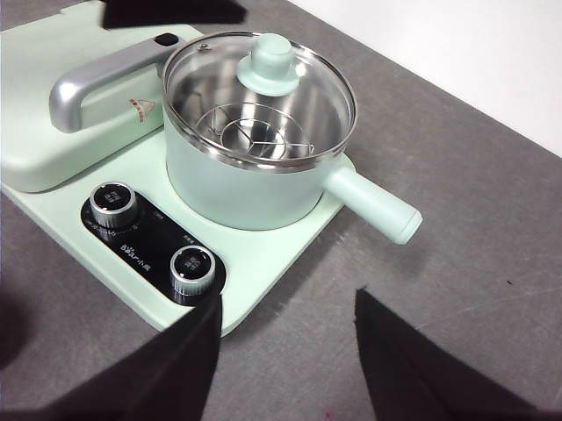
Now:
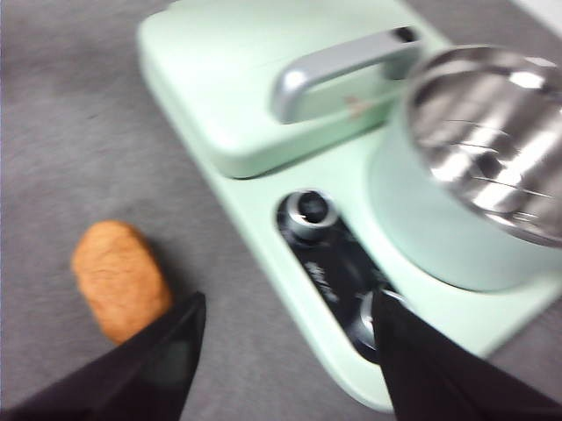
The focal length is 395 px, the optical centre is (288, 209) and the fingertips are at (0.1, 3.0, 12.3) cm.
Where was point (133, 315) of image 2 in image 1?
out of view
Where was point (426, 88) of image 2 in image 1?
[184, 80]
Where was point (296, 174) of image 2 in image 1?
[98, 175]
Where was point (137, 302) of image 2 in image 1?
out of view
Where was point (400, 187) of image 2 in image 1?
[184, 162]
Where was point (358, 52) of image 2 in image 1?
[126, 59]
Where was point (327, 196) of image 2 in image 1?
[127, 185]
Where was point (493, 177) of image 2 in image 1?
[269, 140]
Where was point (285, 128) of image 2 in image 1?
[73, 136]
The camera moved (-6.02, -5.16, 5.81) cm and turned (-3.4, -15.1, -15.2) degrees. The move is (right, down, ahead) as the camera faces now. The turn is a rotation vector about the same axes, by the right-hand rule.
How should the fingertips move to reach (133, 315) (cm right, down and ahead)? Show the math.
In image 1: out of view, so can't triangulate
Estimated depth ~ 25.3 cm
Right of the camera = (x - centre x) * depth / focal length = (133 - 288) * 25.3 / 395 = -9.9 cm
Down from the camera = (y - centre y) * depth / focal length = (315 - 209) * 25.3 / 395 = 6.8 cm
From the fingertips = (right, down, depth) - fingertips = (-9.9, 6.8, 25.3) - (0.1, 3.0, 12.3) = (-10.0, 3.8, 13.0) cm
Between the fingers? no
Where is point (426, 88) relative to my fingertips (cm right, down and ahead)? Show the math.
In image 1: (184, 80)
Lens distortion: small
Corrected for the turn = (184, 80) rotated by (3.4, 15.1, 15.2) degrees = (328, 48)
Shift in x = 328 - 426 = -98 px
Pixels from centre = 328 - 288 = 40 px
Depth = (focal length * move right - pixels from centre * move ahead) / shift = (395 * (-6.02) - 40 * 5.81) / (-98) = (-2377.9 - 232.4) / (-98) = -2610.3 / (-98) = 26.6 cm
Right of the camera = (x - centre x) * depth / focal length = (426 - 288) * 26.6 / 395 = 9.3 cm
Down from the camera = (y - centre y) * depth / focal length = (88 - 209) * 26.6 / 395 = -8.1 cm
From the fingertips = (right, down, depth) - fingertips = (9.3, -8.1, 26.6) - (0.1, 3.0, 12.3) = (9.2, -11.1, 14.3) cm
Between the fingers? no
